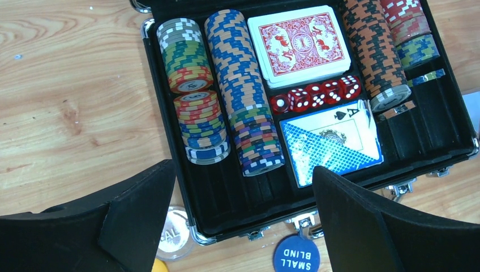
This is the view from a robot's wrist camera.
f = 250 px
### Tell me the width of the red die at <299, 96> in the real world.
2.0cm.

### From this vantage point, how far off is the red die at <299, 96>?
23.3cm.

